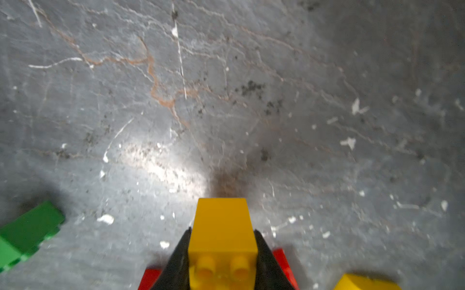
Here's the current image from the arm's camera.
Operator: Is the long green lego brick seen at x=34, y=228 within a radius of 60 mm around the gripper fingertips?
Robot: Nope.
